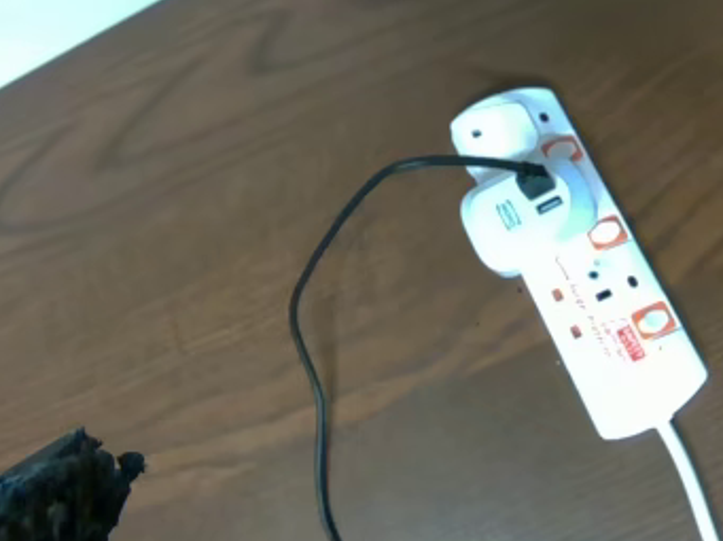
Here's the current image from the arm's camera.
How far across, left or right, is the small white adapter near (548, 228) from the jaws? Use a full sentence. -> The lateral offset of the small white adapter near (548, 228) from the gripper fingertips is 6.2 centimeters to the right.
How much farther forward along the gripper's axis is the small white adapter near (548, 228) than the fingertips? Use a full sentence. -> For the fingertips to be even with the small white adapter near (548, 228), the arm must advance 25.7 centimeters.
